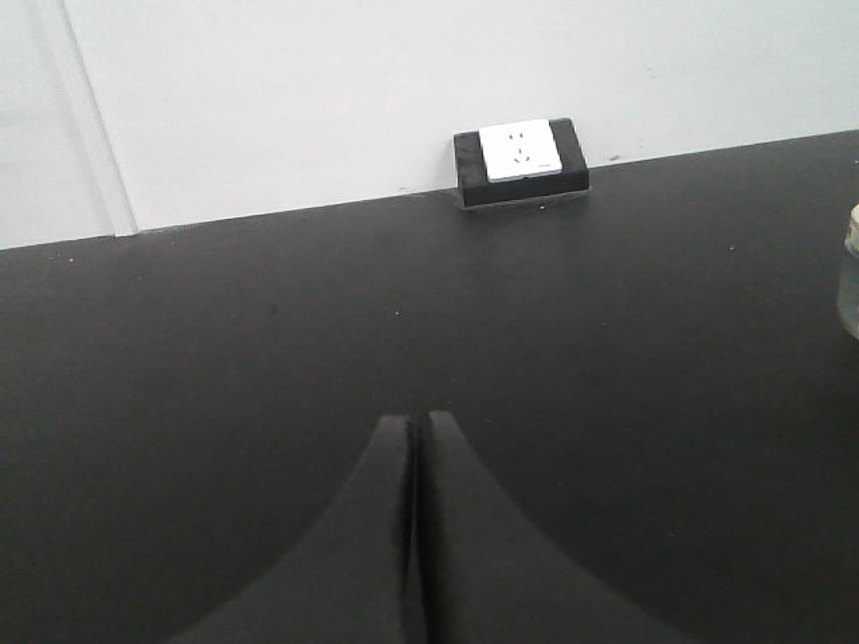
how far till the fingertips are even with the jar at x=848, y=275
Reply in plain English. Approx. 27.9 centimeters.
How far left/right must the TCP travel to sit in line with the jar at x=848, y=275? Reply in plain English. 27.2 centimeters right or so.
